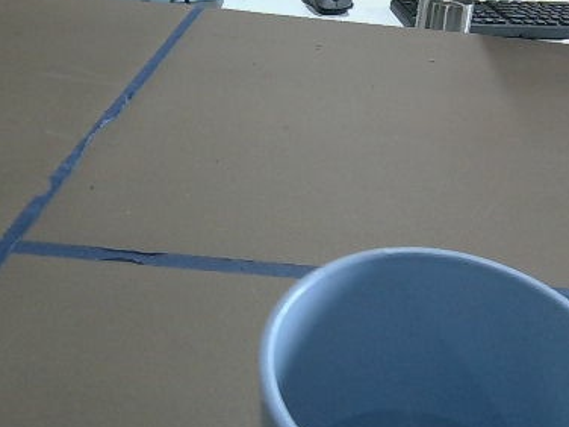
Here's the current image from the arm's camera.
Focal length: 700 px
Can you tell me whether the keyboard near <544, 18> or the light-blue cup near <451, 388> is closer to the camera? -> the light-blue cup
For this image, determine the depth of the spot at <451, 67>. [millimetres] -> around 586 millimeters
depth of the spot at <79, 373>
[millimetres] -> around 284 millimeters
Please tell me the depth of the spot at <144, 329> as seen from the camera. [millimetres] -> around 305 millimeters
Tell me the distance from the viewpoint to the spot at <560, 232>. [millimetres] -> around 378 millimeters
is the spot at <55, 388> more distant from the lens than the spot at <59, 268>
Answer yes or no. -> no
